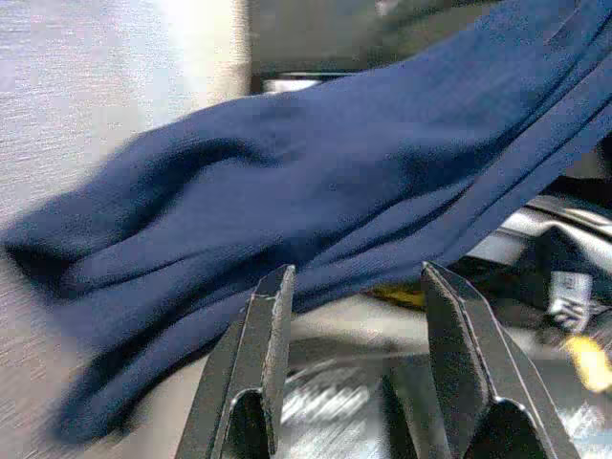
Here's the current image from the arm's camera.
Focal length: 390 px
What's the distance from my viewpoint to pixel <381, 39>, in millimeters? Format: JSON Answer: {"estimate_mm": 389}
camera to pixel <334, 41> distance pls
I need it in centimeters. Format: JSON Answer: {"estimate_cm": 38.3}
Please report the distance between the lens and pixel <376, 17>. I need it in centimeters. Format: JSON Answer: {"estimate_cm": 38.0}
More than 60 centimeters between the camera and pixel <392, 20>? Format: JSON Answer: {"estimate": false}
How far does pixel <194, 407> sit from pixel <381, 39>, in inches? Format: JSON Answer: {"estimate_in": 15.9}
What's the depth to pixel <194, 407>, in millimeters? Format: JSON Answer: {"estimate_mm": 64}
